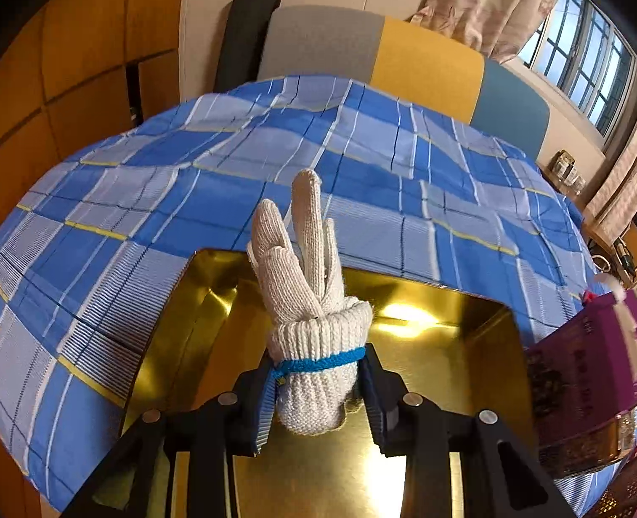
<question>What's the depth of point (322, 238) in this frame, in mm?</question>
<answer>115 mm</answer>
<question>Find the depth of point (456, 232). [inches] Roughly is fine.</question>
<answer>13 in</answer>
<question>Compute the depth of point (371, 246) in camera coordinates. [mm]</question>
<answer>277 mm</answer>
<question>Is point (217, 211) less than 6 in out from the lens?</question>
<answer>no</answer>
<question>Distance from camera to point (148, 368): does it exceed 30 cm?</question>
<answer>no</answer>
